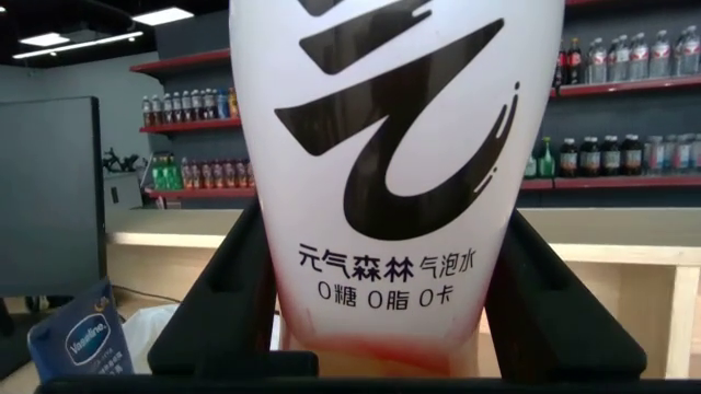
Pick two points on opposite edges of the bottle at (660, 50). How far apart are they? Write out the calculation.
Physical size ≈ 19.5 cm
Edges: (660, 31), (660, 77)
Size in the image = 77 - 31 = 46 px
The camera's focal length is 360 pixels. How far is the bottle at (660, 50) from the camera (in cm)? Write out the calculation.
Distance = focal length × physical size / size in the image = 360 × 19.5 / 46 = 152.6 cm
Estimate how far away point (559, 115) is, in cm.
172.6
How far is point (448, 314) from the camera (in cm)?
8.1
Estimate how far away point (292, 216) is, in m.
0.07
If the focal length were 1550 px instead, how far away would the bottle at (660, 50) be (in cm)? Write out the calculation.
Distance = focal length × physical size / size in the image = 1550 × 19.5 / 46 = 657.1 cm
